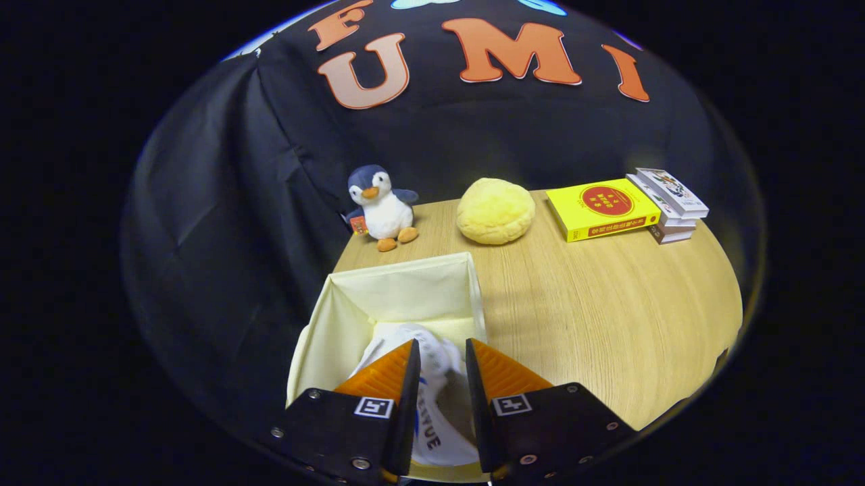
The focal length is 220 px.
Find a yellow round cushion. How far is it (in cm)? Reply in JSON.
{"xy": [495, 210], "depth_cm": 38.7}
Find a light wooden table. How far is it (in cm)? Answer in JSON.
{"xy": [608, 318], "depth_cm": 26.9}
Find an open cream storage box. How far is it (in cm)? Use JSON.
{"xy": [405, 286], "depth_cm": 26.7}
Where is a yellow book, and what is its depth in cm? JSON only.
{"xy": [601, 208], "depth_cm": 38.7}
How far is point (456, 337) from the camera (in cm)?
29.6
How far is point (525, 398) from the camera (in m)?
0.067
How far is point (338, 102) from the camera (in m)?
0.498
